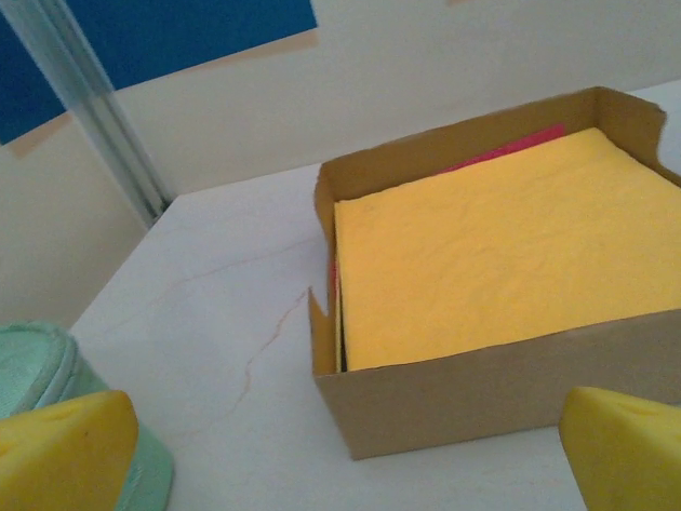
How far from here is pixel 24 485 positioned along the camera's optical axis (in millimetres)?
64

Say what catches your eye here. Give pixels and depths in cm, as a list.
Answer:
- mint-green container (30, 367): 15.3 cm

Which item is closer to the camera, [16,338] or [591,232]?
[16,338]

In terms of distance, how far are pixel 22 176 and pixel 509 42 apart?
0.494 m

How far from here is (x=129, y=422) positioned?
0.304ft

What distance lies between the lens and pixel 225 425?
0.223 meters

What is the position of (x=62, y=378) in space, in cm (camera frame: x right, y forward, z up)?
(-10.1, 15.3, -4.5)

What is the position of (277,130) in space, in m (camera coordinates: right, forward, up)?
(-0.075, 0.500, 0.148)

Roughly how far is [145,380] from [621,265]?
0.279 m

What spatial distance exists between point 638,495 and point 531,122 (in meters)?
0.290

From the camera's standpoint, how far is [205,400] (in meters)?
0.241

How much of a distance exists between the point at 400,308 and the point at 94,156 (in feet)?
1.433

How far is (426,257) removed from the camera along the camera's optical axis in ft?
0.842

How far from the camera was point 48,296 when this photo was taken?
0.403 metres

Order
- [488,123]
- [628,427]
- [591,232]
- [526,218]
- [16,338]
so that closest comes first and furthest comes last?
[628,427], [16,338], [591,232], [526,218], [488,123]

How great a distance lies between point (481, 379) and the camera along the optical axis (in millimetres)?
155

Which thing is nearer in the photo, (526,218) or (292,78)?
(526,218)

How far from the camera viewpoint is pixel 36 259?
0.399 metres
